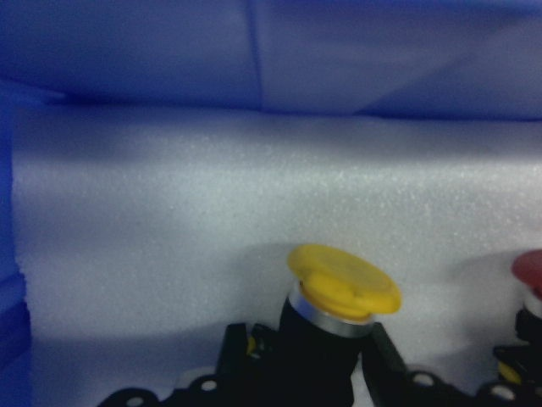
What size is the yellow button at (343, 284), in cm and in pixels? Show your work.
Actual span ≈ 4.0 cm
Edges: (288, 261), (398, 308)
Apparent span = √((398 - 288)² + (308 - 261)²) = 120 px
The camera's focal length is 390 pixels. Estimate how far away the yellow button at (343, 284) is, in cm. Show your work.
Distance = focal length · actual span / apparent span = 390 · 4.0 / 120 = 13.0 cm
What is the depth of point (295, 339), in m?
0.130
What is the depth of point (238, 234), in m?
0.152
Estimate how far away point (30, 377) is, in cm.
15.9
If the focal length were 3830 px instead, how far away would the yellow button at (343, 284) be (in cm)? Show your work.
Distance = focal length · actual span / apparent span = 3830 · 4.0 / 120 = 127.7 cm
